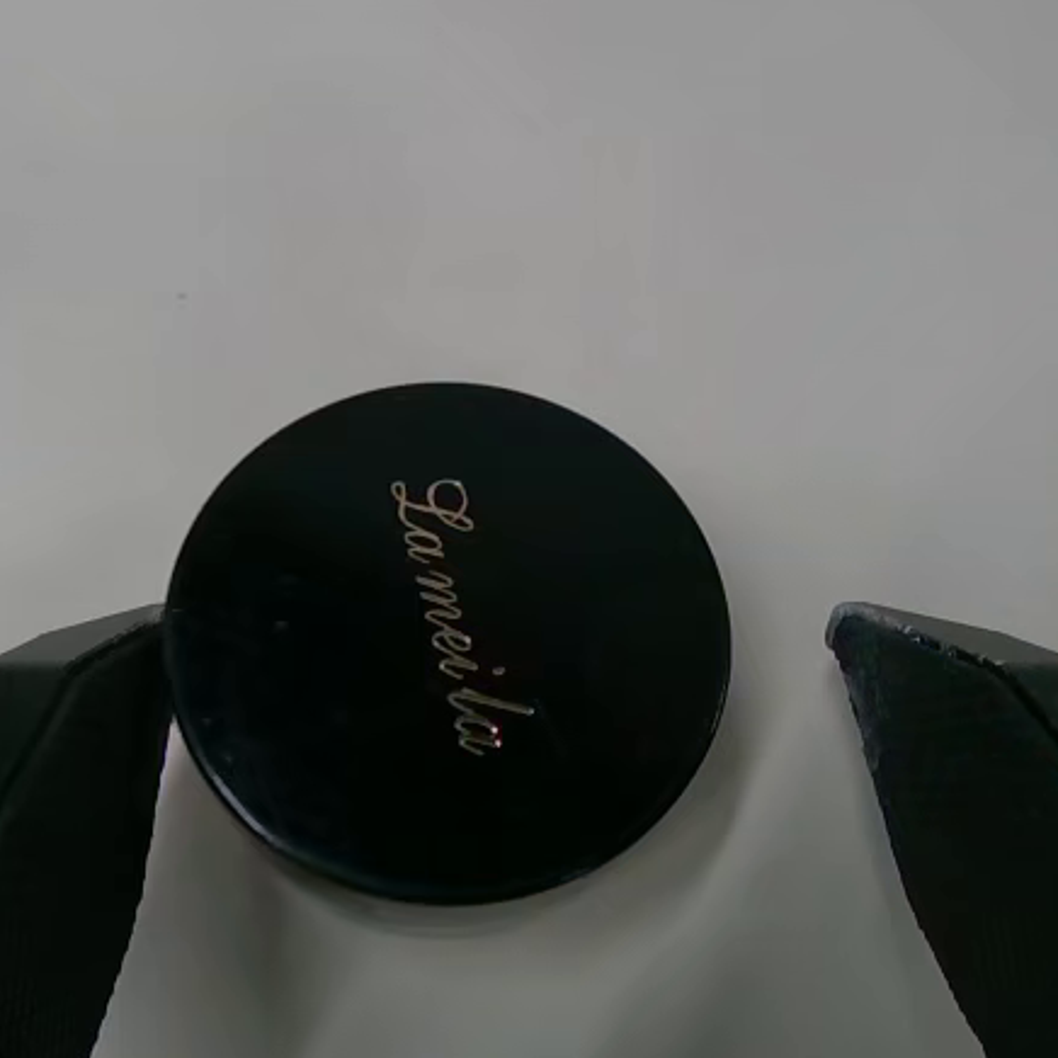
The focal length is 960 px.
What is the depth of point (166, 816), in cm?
10.2
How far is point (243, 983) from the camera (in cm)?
9.6
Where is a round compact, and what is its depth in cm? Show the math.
Location: (450, 641)
Edges: (166, 643), (729, 643)
Span in the image = 729 − 166 = 563 px
Actual span ≈ 4.9 cm
Depth = focal length × actual span / span in the image = 960 × 4.9 / 563 = 8.4 cm
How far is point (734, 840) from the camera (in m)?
0.102
